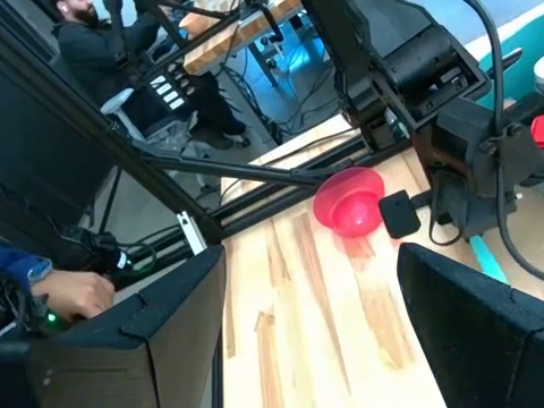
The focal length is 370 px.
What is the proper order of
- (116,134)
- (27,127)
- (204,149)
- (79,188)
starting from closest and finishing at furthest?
(116,134), (204,149), (27,127), (79,188)

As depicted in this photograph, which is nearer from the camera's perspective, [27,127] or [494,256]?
[494,256]

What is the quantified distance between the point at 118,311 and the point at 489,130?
306 millimetres

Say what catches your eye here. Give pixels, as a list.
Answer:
- person [78,294]

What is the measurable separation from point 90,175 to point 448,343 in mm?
3487

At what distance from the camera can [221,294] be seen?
0.323 feet

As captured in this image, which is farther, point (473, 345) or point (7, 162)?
point (7, 162)

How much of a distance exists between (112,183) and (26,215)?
277.1 centimetres

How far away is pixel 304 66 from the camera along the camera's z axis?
2522mm

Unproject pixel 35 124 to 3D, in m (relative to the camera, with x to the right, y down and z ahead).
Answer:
(-1.810, -0.613, 2.869)

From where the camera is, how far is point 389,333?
18.01 inches

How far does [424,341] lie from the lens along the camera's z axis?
0.299 ft

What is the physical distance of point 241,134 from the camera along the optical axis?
7.638 ft

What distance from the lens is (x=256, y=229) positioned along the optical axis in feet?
2.312

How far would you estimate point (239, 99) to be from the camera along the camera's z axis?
5.647 feet

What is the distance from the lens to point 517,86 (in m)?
0.504

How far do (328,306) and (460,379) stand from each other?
46.4 cm

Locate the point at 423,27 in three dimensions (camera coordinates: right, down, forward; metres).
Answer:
(0.136, -0.158, 0.323)
